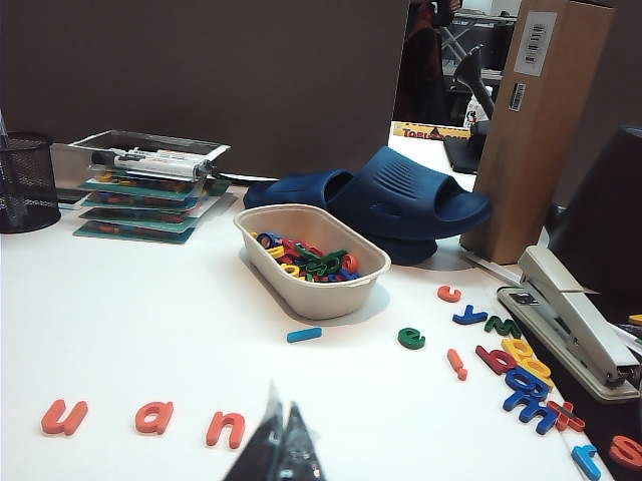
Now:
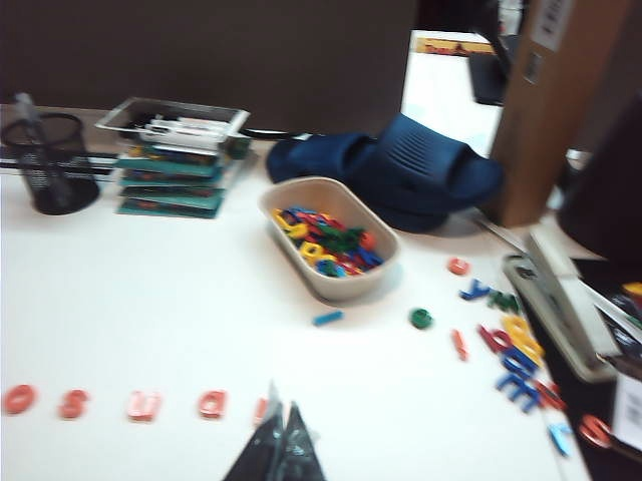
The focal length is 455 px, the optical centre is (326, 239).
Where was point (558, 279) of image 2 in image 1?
[562, 294]
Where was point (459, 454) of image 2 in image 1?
[469, 479]
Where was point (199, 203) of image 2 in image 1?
[168, 228]
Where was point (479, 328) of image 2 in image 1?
[479, 349]
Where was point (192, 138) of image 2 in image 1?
[167, 165]
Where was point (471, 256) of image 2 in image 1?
[463, 285]
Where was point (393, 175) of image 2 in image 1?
[378, 199]
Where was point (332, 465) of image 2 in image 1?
out of view
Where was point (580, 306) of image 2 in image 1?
[590, 319]
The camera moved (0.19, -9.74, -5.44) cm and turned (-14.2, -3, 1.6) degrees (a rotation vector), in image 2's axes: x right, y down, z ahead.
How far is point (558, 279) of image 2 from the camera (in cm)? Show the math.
Same point in image 1: (562, 294)
Lens distortion: small
Corrected for the turn = (562, 294) rotated by (14.2, 3, -1.6) degrees = (594, 173)
Shift in y = 173 - 279 = -106 px
Pixels from centre = 173 - 239 = -66 px
Depth = (focal length · move down - pixels from centre · move ahead) / shift = (455 · (-9.74) - (-66) · (-5.44)) / (-106) = (-4431.7 - 359.04) / (-106) = -4790.74 / (-106) = 45.2 cm
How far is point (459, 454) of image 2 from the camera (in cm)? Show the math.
Same point in image 1: (469, 479)
Lens distortion: small
Corrected for the turn = (469, 479) rotated by (14.2, 3, -1.6) degrees = (486, 348)
Shift in y = 348 - 454 = -106 px
Pixels from centre = 348 - 239 = 109 px
Depth = (focal length · move down - pixels from centre · move ahead) / shift = (455 · (-9.74) - 109 · (-5.44)) / (-106) = (-4431.7 - (-592.96)) / (-106) = -3838.74 / (-106) = 36.2 cm
